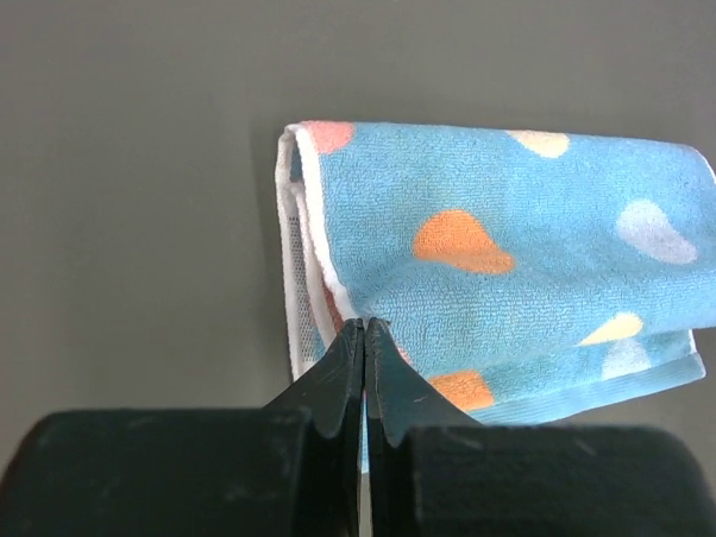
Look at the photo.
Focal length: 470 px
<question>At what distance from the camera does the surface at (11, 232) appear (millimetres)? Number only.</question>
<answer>152</answer>
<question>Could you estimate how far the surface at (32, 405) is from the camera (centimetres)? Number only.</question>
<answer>15.1</answer>
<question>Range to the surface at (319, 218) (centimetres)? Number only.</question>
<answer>17.0</answer>
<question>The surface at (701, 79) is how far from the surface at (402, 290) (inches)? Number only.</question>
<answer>12.3</answer>
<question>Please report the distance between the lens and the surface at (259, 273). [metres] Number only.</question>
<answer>0.185</answer>
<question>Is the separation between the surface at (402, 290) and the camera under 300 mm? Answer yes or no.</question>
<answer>yes</answer>
